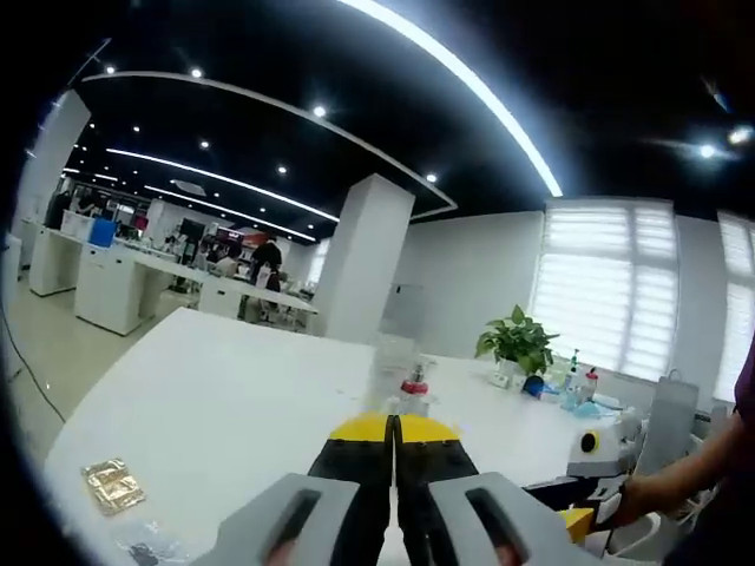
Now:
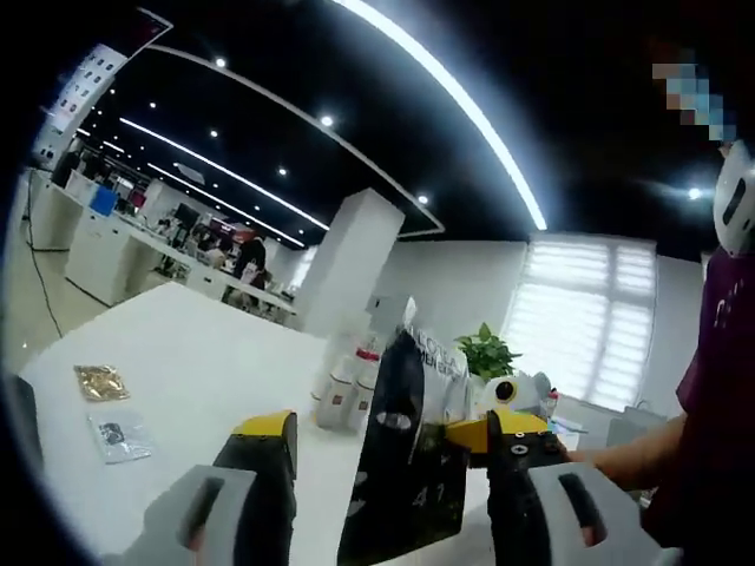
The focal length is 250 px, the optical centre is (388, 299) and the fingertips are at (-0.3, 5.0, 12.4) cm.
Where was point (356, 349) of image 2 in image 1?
[401, 383]
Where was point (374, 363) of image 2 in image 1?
[423, 398]
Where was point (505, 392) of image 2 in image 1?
[590, 443]
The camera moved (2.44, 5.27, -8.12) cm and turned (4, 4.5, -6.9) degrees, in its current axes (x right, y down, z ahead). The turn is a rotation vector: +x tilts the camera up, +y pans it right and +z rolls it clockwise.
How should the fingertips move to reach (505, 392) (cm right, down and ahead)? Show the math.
Same point in image 1: (590, 443)
Lens distortion: too large to triangulate
Depth ≈ 24.3 cm
Right of the camera ≈ 13.0 cm
Down from the camera ≈ 10.4 cm
Offset = (right, down, depth) − fingertips = (13.0, 10.4, 24.3) − (-0.3, 5.0, 12.4) = (13.3, 5.4, 11.9) cm
Between the fingers? no
